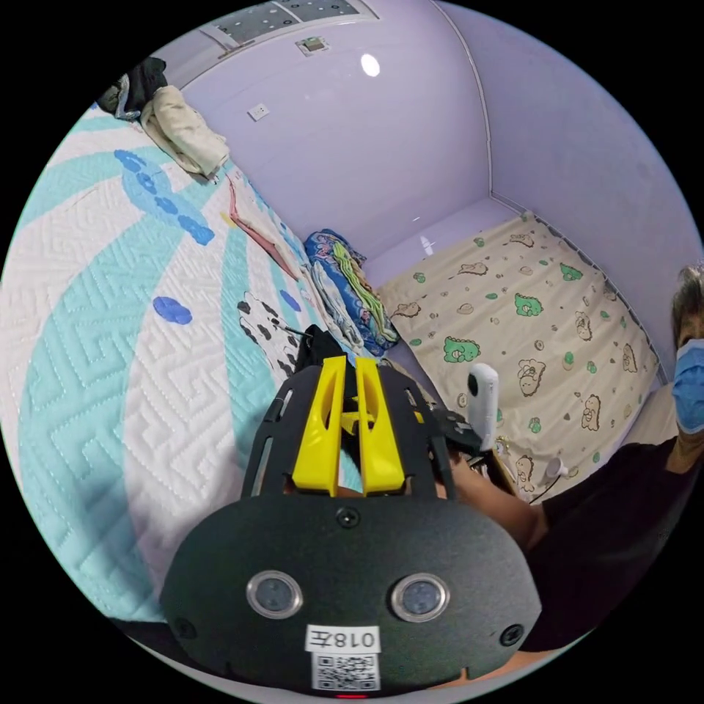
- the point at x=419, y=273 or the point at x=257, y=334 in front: the point at x=257, y=334
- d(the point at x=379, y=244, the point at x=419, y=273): 0.7 m
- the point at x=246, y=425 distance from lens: 0.2 m
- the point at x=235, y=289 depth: 0.4 m
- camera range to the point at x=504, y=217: 2.1 m
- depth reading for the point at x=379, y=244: 2.5 m
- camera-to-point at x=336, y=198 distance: 1.8 m
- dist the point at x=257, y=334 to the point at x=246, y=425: 0.2 m
